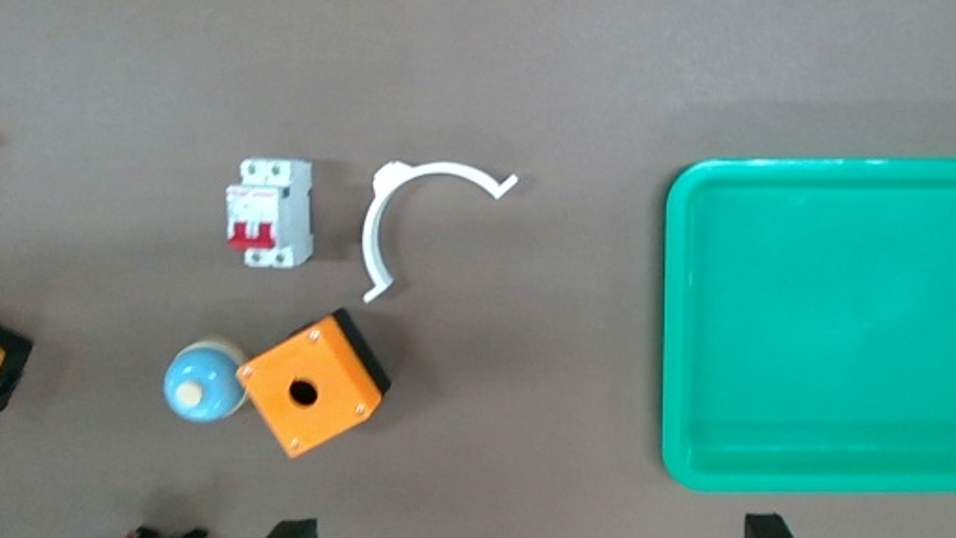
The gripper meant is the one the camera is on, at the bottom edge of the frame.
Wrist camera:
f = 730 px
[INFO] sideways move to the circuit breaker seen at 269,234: 8 in to the left
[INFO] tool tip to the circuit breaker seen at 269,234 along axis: 14 in
